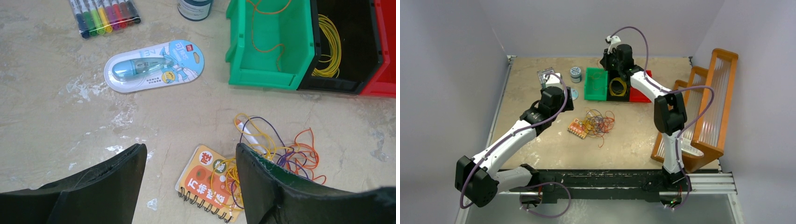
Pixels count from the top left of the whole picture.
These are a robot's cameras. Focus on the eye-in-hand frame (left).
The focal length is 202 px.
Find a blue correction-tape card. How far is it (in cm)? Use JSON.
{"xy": [154, 65], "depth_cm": 32.7}
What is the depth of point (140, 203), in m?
0.300
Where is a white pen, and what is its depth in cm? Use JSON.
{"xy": [255, 143], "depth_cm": 34.0}
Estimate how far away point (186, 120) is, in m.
0.335
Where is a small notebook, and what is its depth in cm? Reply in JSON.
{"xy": [196, 178], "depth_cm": 30.8}
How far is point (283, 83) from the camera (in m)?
0.333
